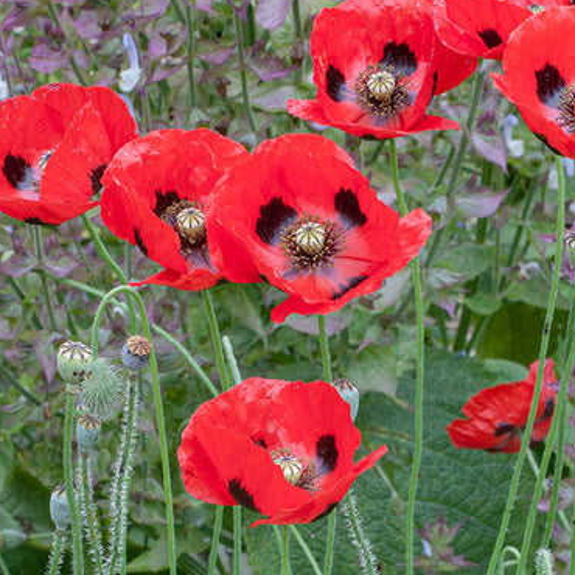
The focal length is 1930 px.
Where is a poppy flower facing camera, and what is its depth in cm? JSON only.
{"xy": [308, 226], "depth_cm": 70.4}
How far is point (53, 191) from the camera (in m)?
0.69
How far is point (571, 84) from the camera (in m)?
0.72
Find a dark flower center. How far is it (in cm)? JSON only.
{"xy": [311, 241], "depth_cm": 70.2}
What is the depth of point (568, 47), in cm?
71.1
